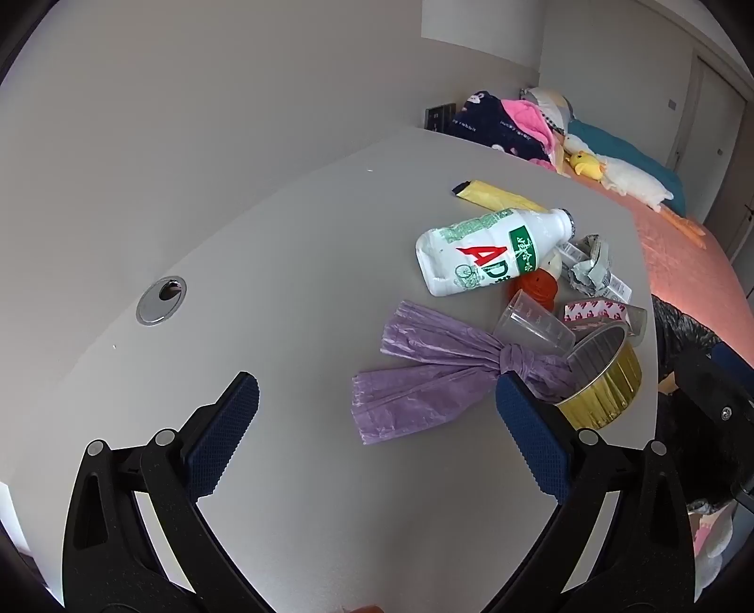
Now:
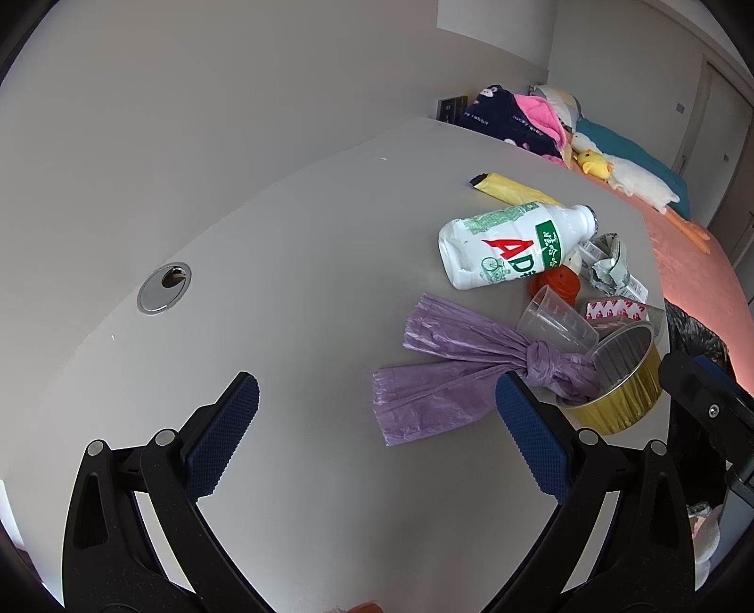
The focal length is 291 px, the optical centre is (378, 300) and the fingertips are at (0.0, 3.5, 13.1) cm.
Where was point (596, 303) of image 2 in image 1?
[575, 305]
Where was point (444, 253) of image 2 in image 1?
[421, 262]
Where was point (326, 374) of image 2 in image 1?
[311, 378]
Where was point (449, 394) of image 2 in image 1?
[423, 396]
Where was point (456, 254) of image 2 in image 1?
[431, 263]
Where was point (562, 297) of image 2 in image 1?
[538, 300]
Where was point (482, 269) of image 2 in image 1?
[456, 276]
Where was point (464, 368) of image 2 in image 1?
[439, 371]
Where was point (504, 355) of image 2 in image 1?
[477, 358]
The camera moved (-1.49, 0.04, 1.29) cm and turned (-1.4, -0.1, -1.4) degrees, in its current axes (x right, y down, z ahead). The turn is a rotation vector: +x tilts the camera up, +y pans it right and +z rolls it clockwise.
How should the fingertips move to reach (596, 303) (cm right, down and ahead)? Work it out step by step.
Match in image 1: (575, 305)
Lens distortion: too large to triangulate
Depth ≈ 18.9 cm
Right of the camera ≈ 17.9 cm
Down from the camera ≈ 0.3 cm
From the fingertips = (right, down, depth) − fingertips = (17.9, 0.3, 18.9) − (0.0, 3.5, 13.1) = (17.9, -3.2, 5.8) cm
Between the fingers? no
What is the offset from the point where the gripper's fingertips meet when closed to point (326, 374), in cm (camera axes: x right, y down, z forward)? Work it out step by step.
Match in image 1: (311, 378)
Lens distortion: too large to triangulate
Depth ≈ 17.8 cm
Right of the camera ≈ -3.3 cm
Down from the camera ≈ 4.7 cm
From the fingertips = (right, down, depth) − fingertips = (-3.3, 4.7, 17.8) − (0.0, 3.5, 13.1) = (-3.3, 1.2, 4.7) cm
Between the fingers? no
